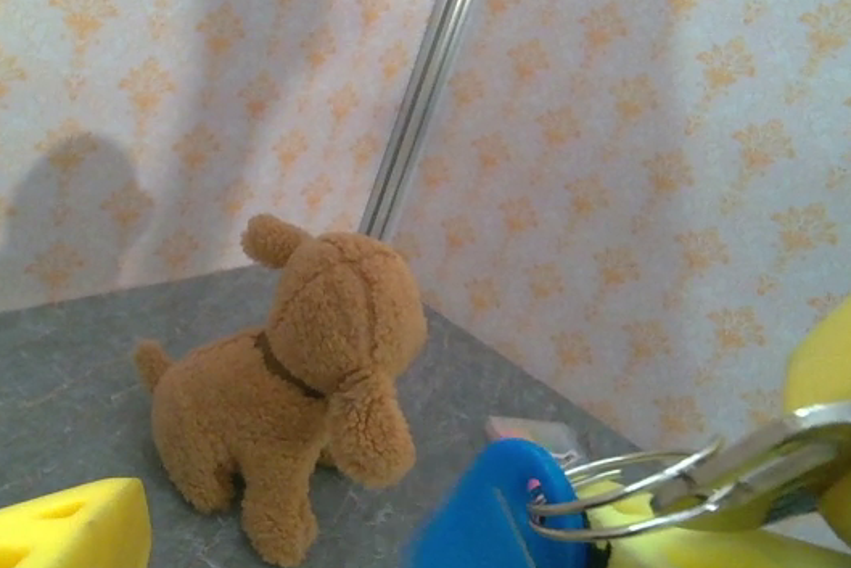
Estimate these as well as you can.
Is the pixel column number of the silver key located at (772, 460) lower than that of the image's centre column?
no

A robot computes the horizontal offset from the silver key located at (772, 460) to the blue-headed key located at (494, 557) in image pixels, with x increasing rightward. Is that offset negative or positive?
negative

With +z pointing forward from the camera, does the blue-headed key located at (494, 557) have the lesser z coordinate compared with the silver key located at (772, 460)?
no

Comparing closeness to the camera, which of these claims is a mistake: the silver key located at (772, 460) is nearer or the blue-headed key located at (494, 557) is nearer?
the blue-headed key is nearer

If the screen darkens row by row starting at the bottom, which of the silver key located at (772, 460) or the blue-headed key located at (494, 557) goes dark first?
the blue-headed key

